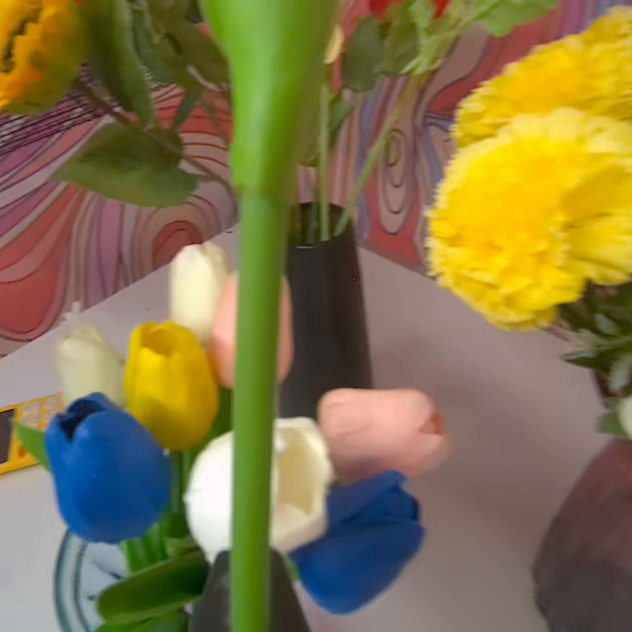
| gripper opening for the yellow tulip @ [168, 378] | 3 centimeters. |
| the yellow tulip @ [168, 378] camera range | 17 centimeters. |
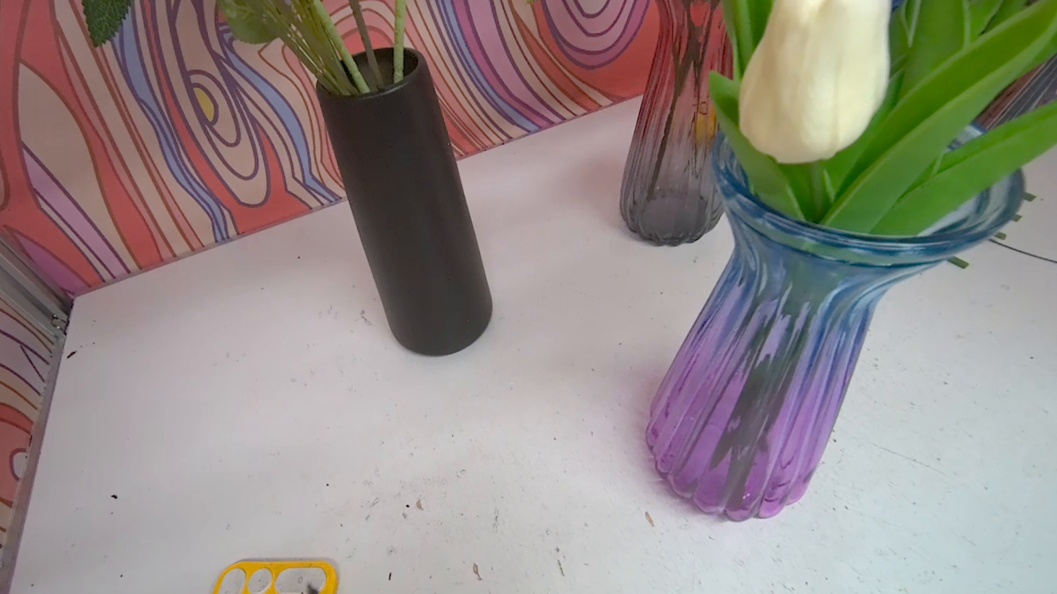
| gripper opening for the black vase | 8 centimeters. |
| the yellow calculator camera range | 33 centimeters. |
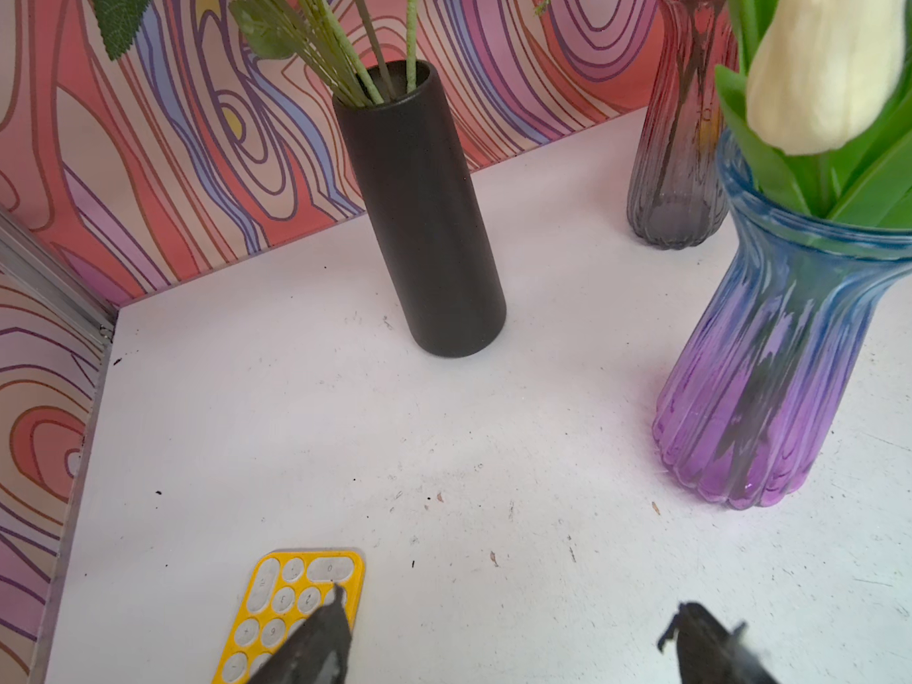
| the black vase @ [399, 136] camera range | 28 centimeters. |
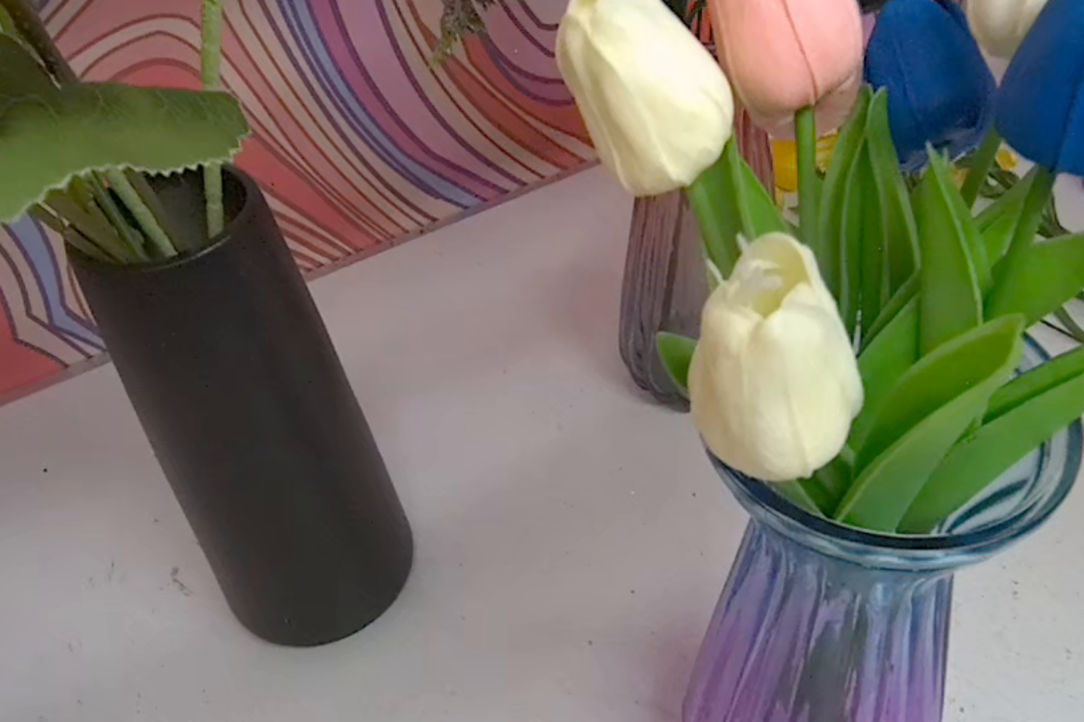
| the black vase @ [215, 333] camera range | 33 centimeters. |
